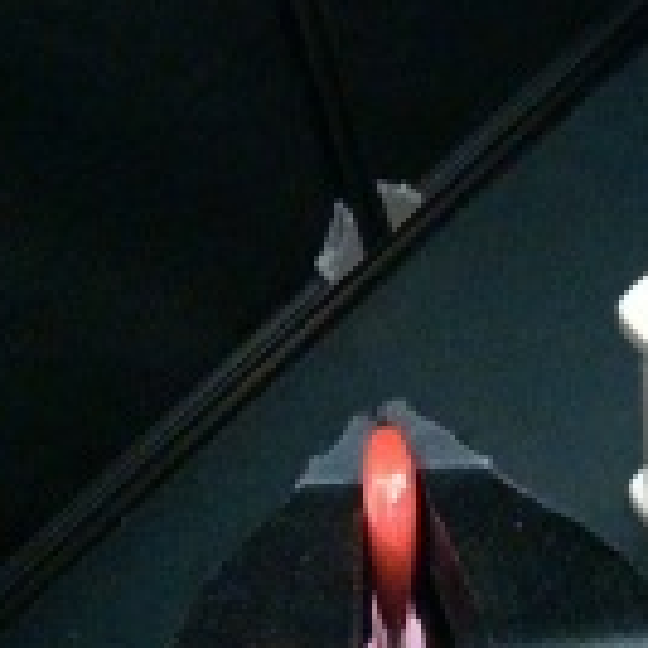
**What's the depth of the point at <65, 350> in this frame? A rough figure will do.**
About 44cm

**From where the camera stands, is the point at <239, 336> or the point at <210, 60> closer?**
The point at <210, 60>

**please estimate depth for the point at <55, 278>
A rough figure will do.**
About 43cm

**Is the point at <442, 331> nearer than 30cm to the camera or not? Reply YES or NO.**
NO

